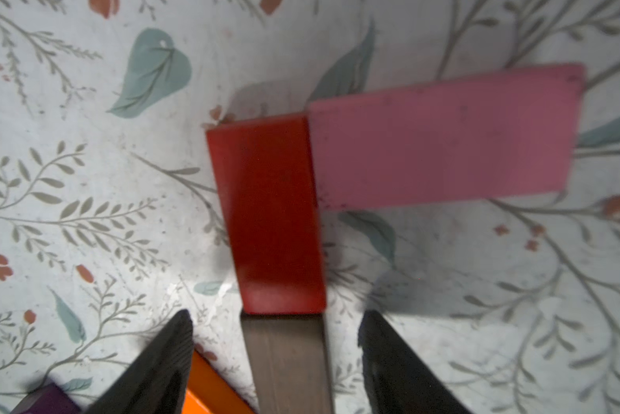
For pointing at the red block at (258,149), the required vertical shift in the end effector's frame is up.
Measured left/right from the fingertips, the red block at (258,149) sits 0.007 meters left.
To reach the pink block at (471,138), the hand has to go right.
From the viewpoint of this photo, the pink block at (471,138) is 0.063 meters away.
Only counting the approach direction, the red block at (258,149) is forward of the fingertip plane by 0.005 meters.
